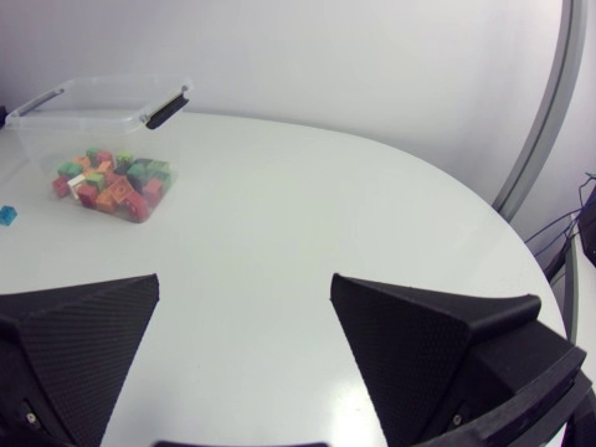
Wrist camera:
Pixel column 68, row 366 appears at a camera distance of 4.1cm.
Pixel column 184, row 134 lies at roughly 58.1cm from the camera.
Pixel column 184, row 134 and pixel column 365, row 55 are 47.5cm apart.
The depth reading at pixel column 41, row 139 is 26.8cm.
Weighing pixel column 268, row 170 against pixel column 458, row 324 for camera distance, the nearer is pixel column 458, row 324.
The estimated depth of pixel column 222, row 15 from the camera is 51.4cm.
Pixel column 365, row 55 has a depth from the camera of 58.2cm.
